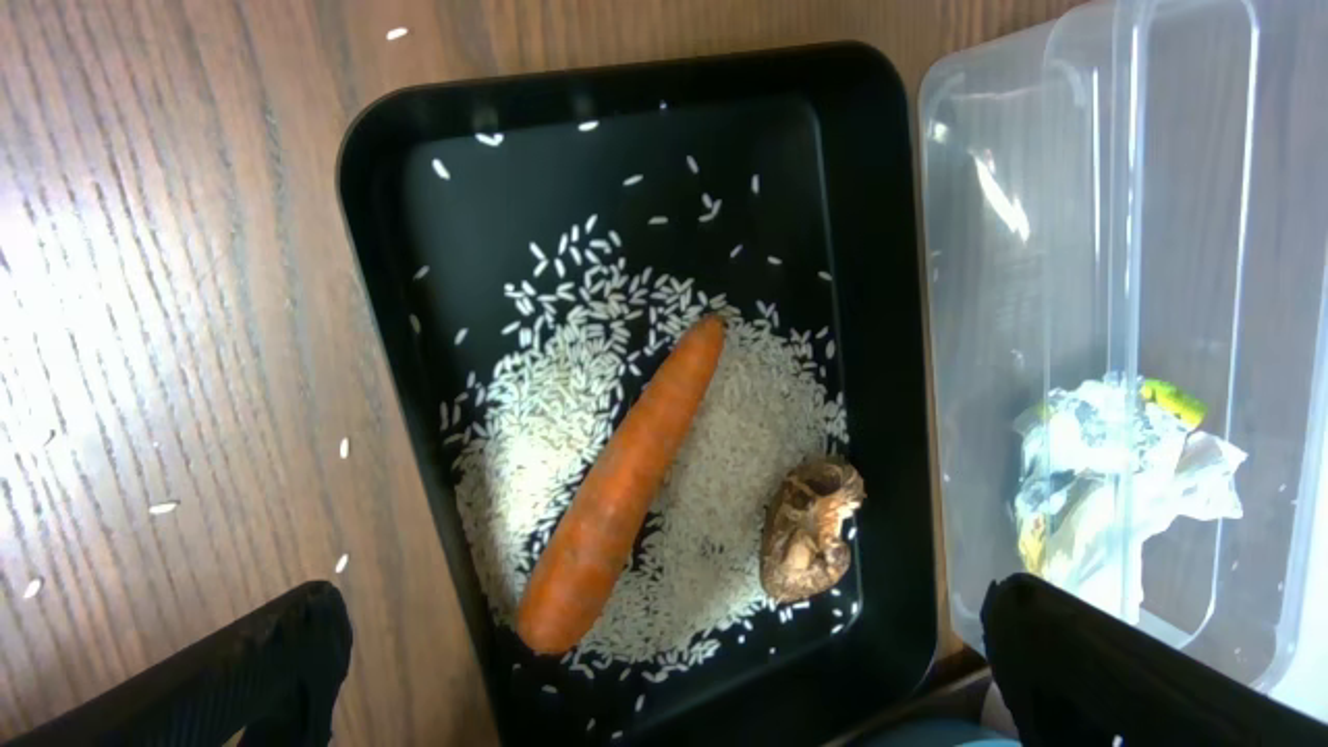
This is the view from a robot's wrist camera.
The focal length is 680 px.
**If someone slid the carrot over to the black tray at (791,115), would it travel up or down in the frame?**
up

**In the photo, does the carrot lie right or left of the black tray at (791,115)?**
left

**Hey, can you tell me if the carrot is narrower than 4.2 centimeters?**
yep

